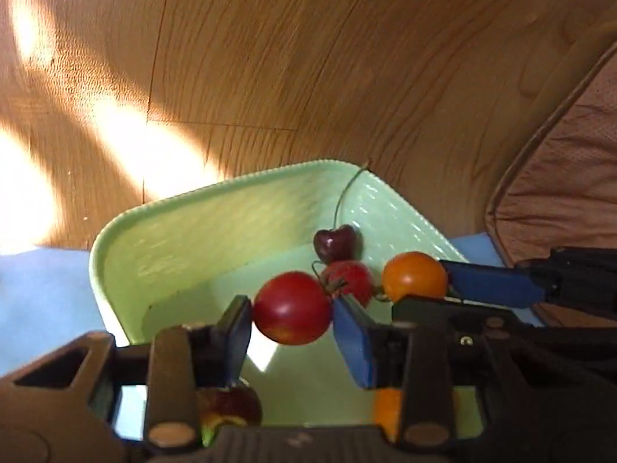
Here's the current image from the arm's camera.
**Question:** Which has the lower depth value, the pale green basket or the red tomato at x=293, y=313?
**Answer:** Comparing how far the pale green basket and the red tomato at x=293, y=313 are from the camera, the nearer is the red tomato.

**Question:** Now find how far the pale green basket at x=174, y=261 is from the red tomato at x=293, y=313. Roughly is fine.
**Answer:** The Euclidean distance from the red tomato at x=293, y=313 to the pale green basket at x=174, y=261 measures 8 cm.

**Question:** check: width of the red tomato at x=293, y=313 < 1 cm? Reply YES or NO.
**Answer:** NO

